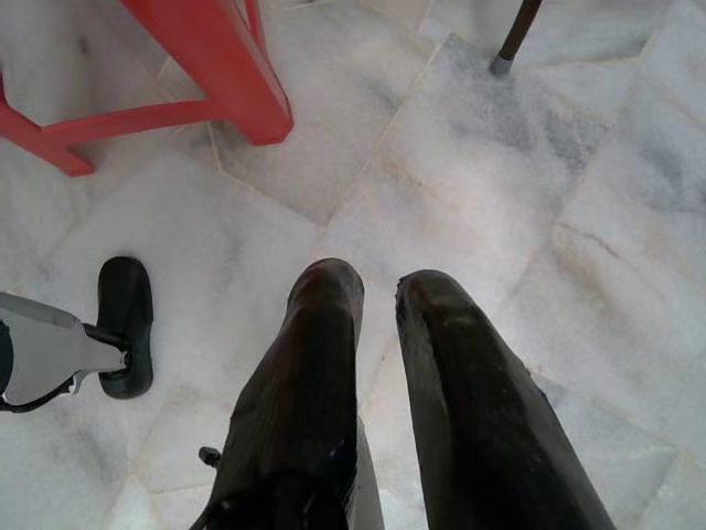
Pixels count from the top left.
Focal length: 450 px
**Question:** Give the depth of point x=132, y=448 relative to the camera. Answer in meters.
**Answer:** 0.638 meters

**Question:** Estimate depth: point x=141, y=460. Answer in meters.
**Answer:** 0.638 meters

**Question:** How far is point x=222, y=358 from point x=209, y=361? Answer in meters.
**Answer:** 0.020 meters

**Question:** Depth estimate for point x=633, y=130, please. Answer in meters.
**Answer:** 0.657 meters

